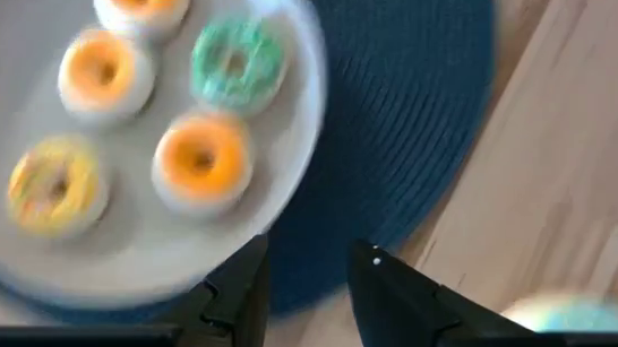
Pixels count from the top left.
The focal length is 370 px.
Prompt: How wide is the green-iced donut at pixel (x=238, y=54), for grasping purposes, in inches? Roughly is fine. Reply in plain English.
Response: The green-iced donut at pixel (x=238, y=54) is approximately 2 in in width.

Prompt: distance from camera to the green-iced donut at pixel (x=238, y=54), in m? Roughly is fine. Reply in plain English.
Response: The depth of the green-iced donut at pixel (x=238, y=54) is 0.18 m.

